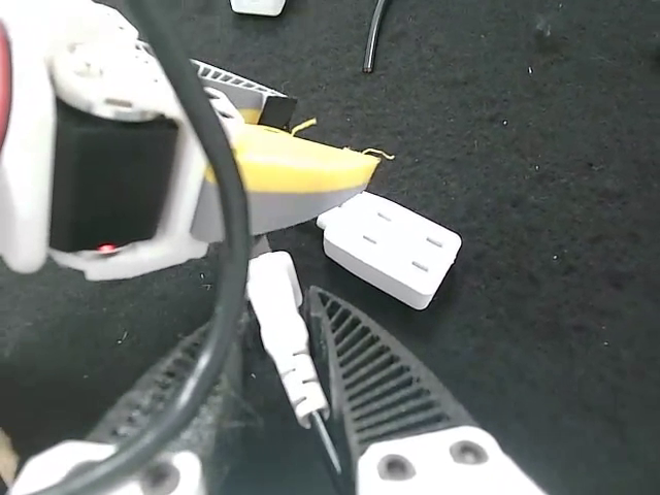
Q: More than 26 centimeters between the camera and the spot at (x=128, y=327)?
A: no
Q: If I'm looking through this camera, how far away is the spot at (x=588, y=78)? Answer in a sentence.
A: The distance from the camera to the spot at (x=588, y=78) is 23.8 centimeters.
Q: Give me the depth of the spot at (x=609, y=235). Answer in a sentence.
A: The picture puts the spot at (x=609, y=235) at a depth of 19.4 centimeters.
Q: What's the distance from my viewpoint to the spot at (x=174, y=376)? Answer in a sentence.
A: The spot at (x=174, y=376) appears at a camera distance of 9.3 centimeters.
Q: Need to know the nearer one: the spot at (x=179, y=140) or the spot at (x=308, y=226). Answer in a sentence.
A: Between the spot at (x=179, y=140) and the spot at (x=308, y=226), the one closer to the camera is the spot at (x=179, y=140).
Q: What's the range from the camera to the spot at (x=510, y=245)? Answer in a sentence.
A: The picture puts the spot at (x=510, y=245) at a depth of 19.5 centimeters.
Q: In the actual world, the spot at (x=179, y=140) is how far from the spot at (x=510, y=245)? Answer in a sentence.
A: The straight-line distance between the spot at (x=179, y=140) and the spot at (x=510, y=245) is 14.6 centimeters.
Q: I'm wondering how far the spot at (x=174, y=376) is from the spot at (x=308, y=226). Answer in a sentence.
A: The segment joining the spot at (x=308, y=226) and the spot at (x=174, y=376) has a length of 12.0 centimeters.
